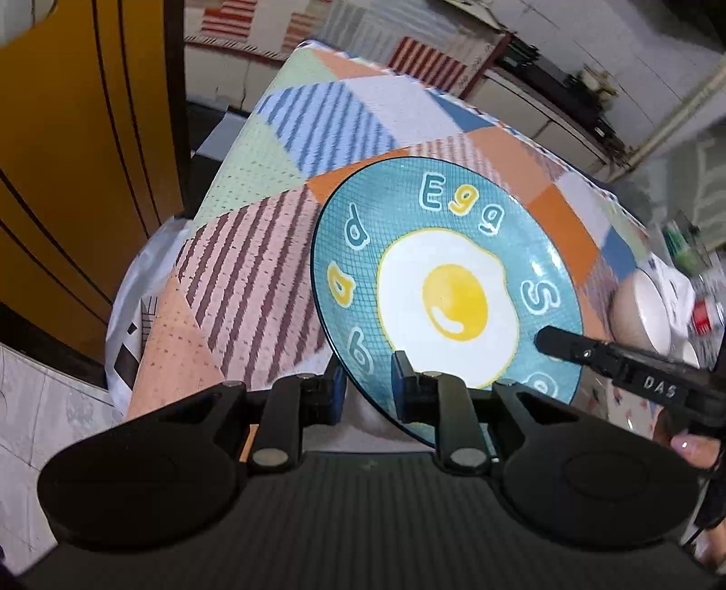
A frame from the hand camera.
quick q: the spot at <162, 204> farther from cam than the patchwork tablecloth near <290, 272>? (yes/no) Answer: yes
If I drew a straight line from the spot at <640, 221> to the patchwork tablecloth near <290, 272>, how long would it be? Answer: 77 cm
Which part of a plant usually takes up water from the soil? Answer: The roots
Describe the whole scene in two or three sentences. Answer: A black gripper reaches over a table with a colourful patchwork cloth, where there is an oval teal mat with a fried egg picture and lettering. A second black gripper comes in from the right side. Cups and other items sit at the right, and a wooden panel and pale tiled floor are visible on the left.
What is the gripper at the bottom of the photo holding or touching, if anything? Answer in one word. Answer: Mat
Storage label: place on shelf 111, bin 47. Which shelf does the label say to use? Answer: Shelf 111
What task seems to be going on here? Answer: Handling an oval mat
